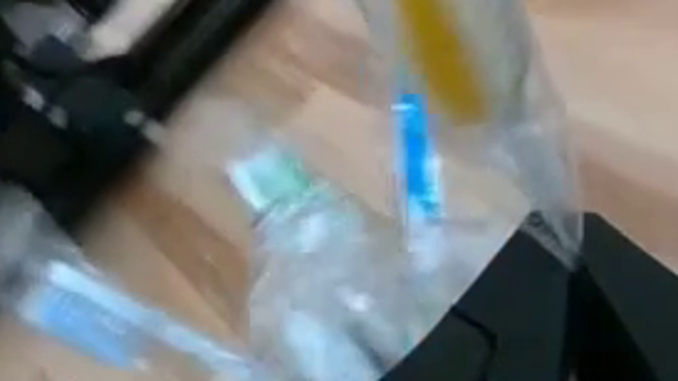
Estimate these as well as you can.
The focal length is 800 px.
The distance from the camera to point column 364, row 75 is 46.6cm.
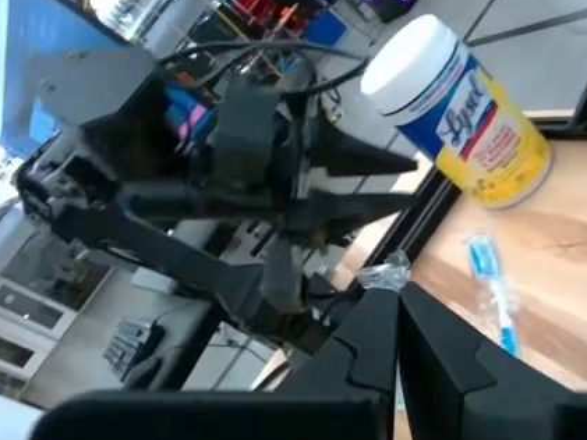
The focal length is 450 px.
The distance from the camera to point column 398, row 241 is 62.9cm.
